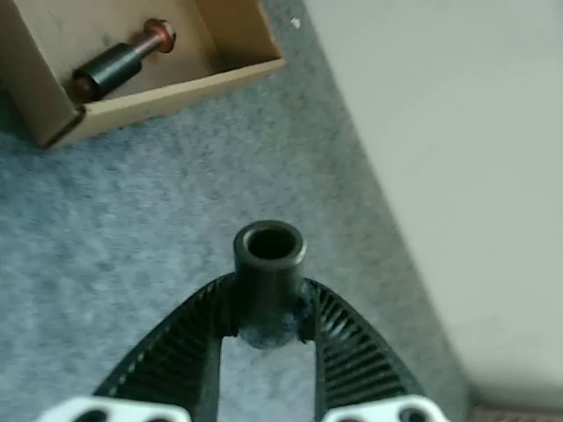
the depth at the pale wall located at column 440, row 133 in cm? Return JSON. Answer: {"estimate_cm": 38.4}
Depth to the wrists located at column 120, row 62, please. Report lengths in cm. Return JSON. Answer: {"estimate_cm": 21.2}
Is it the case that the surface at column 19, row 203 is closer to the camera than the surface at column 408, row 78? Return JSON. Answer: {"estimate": true}
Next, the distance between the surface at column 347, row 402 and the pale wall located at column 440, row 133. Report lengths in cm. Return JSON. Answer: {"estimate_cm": 35.1}
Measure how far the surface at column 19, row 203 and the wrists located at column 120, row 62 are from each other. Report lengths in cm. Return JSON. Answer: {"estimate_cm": 8.8}
